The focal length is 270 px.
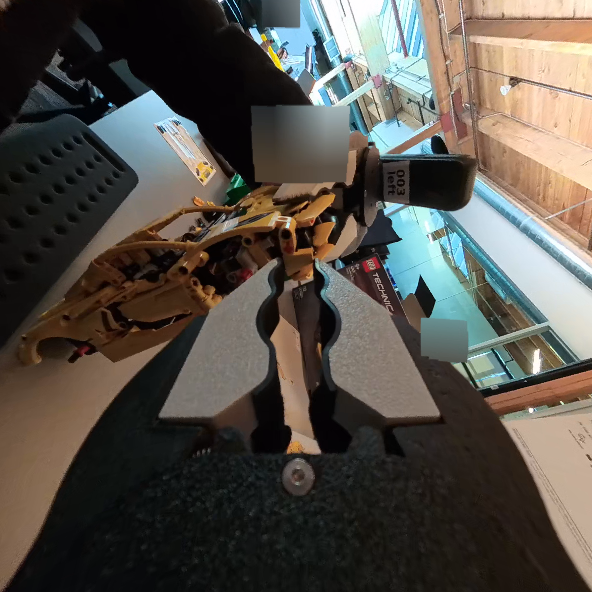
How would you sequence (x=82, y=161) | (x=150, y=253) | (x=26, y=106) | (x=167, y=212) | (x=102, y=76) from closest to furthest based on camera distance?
(x=150, y=253) < (x=82, y=161) < (x=167, y=212) < (x=102, y=76) < (x=26, y=106)

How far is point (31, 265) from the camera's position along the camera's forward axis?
8.98 inches

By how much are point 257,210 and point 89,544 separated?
0.172 m

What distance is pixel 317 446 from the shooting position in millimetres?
489

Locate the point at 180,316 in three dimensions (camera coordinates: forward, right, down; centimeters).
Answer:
(18.8, -8.0, 1.4)

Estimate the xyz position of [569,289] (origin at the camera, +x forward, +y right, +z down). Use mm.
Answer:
(3307, 3435, -90)

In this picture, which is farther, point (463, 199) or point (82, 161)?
point (82, 161)

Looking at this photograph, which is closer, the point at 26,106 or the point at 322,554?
the point at 322,554

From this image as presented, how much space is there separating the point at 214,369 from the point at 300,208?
11.9cm

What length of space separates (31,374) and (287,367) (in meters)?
0.408

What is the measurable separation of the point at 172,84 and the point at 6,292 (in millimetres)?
254

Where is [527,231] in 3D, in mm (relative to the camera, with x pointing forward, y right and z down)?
(3364, 2960, -829)

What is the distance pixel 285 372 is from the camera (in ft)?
1.803

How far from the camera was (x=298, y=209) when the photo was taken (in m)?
0.163

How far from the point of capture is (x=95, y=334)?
0.631 ft

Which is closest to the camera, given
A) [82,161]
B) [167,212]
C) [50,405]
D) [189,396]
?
[189,396]

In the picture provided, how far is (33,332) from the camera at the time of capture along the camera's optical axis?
205 millimetres

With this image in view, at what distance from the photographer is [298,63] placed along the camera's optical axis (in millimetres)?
3371

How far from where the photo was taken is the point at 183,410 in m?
0.066

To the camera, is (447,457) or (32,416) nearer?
(447,457)

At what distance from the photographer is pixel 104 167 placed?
1.104 feet

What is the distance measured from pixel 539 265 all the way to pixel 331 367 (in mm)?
4947

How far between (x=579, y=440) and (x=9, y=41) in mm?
825
